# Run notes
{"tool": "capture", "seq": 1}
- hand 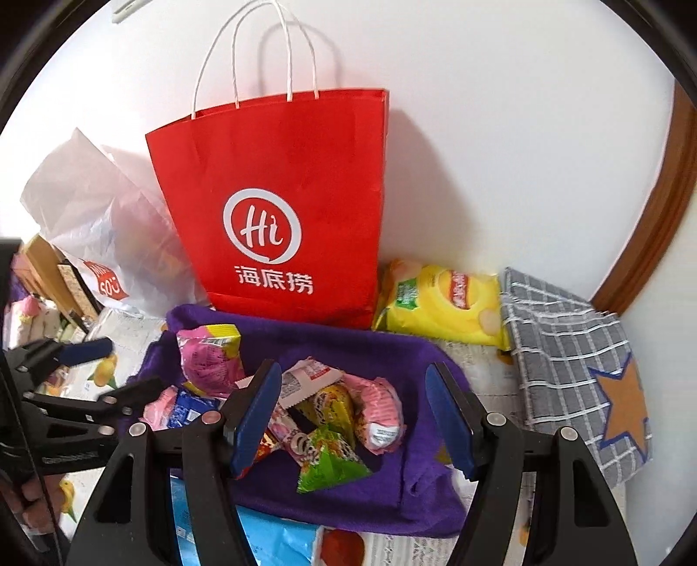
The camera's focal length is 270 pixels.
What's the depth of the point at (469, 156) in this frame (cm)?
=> Roughly 25.9 centimeters from the viewpoint.
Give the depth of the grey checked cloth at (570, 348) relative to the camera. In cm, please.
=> It's 29.6 centimeters away.
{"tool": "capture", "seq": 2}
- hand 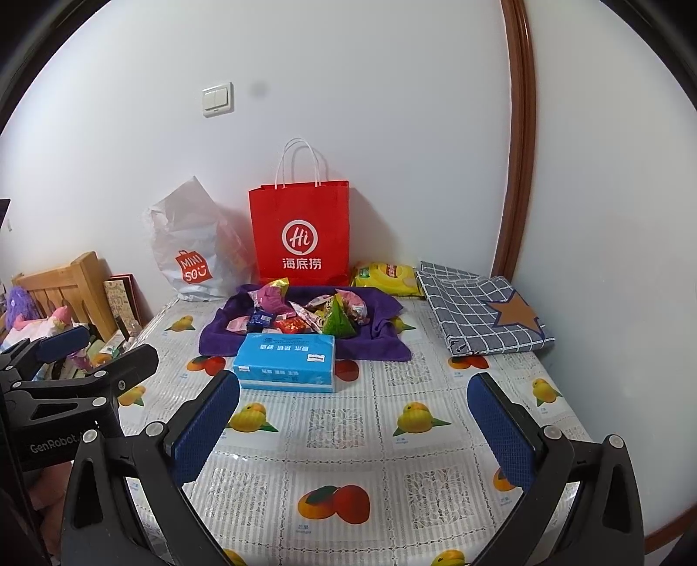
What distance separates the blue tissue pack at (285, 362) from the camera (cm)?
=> The camera is 38.1 centimeters from the blue tissue pack at (285, 362).
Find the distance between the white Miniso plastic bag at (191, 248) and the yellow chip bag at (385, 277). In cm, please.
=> It comes to 48.7 centimeters.
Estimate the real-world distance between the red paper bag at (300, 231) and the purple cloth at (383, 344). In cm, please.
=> roughly 31.5 centimeters
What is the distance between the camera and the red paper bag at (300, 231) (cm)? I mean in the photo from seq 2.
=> 58.9 centimeters.
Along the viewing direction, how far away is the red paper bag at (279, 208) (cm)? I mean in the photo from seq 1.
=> I'd say 21.8 centimeters.
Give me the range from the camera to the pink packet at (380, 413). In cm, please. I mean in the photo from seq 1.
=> 21.7 centimeters or so.
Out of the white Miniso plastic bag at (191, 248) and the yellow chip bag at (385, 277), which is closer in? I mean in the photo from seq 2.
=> The white Miniso plastic bag is nearer the lens.
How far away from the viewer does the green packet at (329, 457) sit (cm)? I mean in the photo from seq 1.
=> The depth is 17.2 centimeters.
